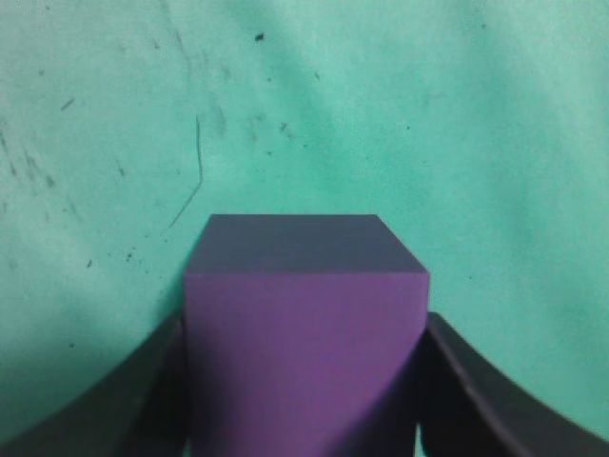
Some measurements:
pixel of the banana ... no banana in view
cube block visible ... 1
